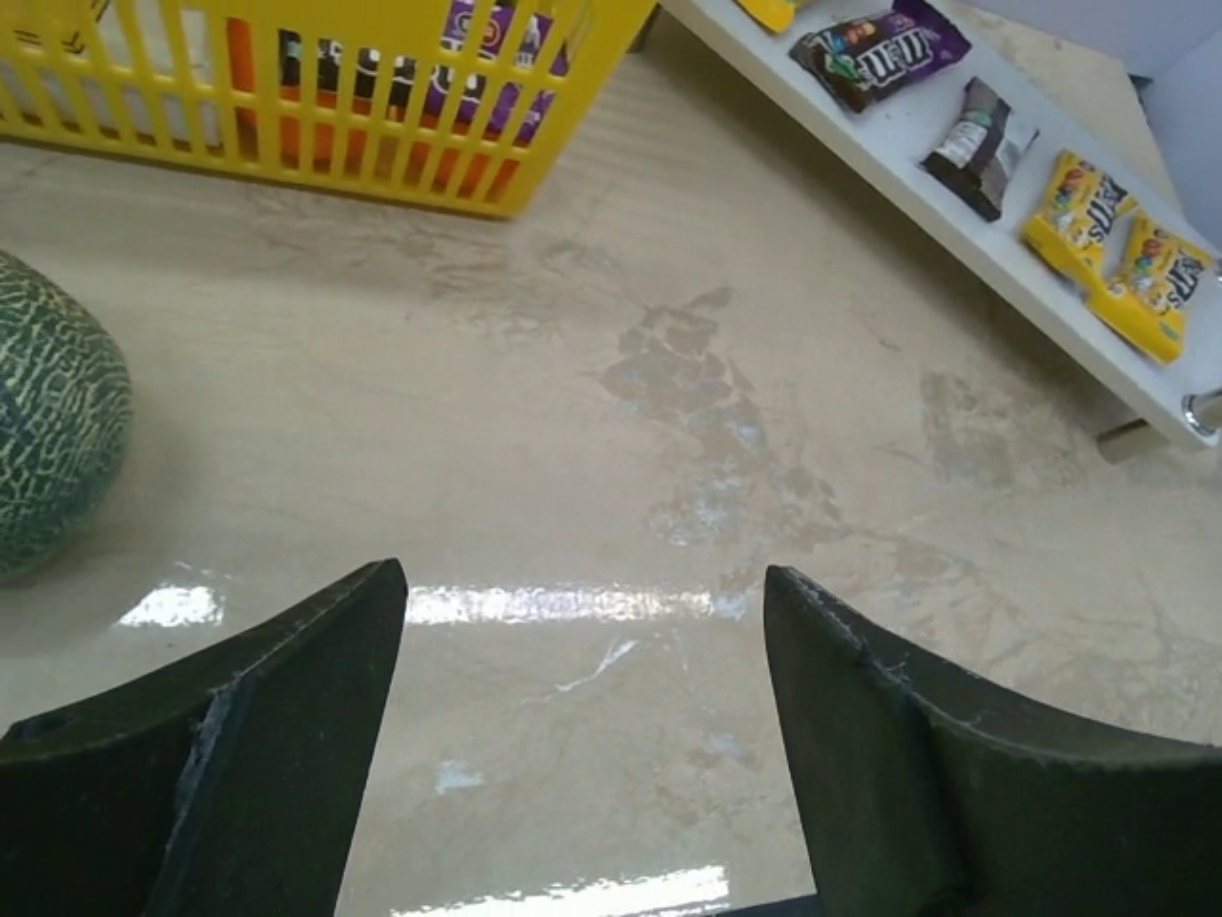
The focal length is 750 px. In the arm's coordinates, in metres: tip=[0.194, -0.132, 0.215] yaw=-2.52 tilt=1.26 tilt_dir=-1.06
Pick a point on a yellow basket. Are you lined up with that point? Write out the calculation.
Yellow basket: pixel (193, 85)
Spot straight below the gripper: (445, 693)
Offset right in the image ≈ -0.134 m
Offset up in the image ≈ 0.230 m
Image right, in the arm's axes = (cos(yaw), sin(yaw)) = (cos(-2.52), sin(-2.52)) = (-0.813, -0.582)
Image up, in the arm's axes = (-sin(yaw), cos(yaw)) = (0.582, -0.813)
Move = offset right · image right + offset up · image up = -0.134 · (-0.813, -0.582) + 0.230 · (0.582, -0.813) = (0.243, -0.109) m
Goal = tip + move = (0.194, -0.132) + (0.243, -0.109) = (0.437, -0.241) m
Length of the move = √(0.243² + (-0.109)²) = 0.266 m
Lined up (within 0.02 m)? 0.266 ≥ 0.02, so no
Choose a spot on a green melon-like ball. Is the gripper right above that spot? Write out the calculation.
Green melon-like ball: pixel (65, 386)
Spot straight below the gripper: (445, 693)
Offset right in the image ≈ -0.135 m
Offset up in the image ≈ 0.076 m
Image right, in the arm's axes = (cos(yaw), sin(yaw)) = (cos(-2.52), sin(-2.52)) = (-0.813, -0.582)
Image up, in the arm's axes = (-sin(yaw), cos(yaw)) = (0.582, -0.813)
Move = offset right · image right + offset up · image up = -0.135 · (-0.813, -0.582) + 0.076 · (0.582, -0.813) = (0.154, 0.017) m
Goal = tip + move = (0.194, -0.132) + (0.154, 0.017) = (0.348, -0.115) m
Length of the move = √(0.154² + 0.017²) = 0.155 m
Lined up (within 0.02 m)? 0.155 ≥ 0.02, so no
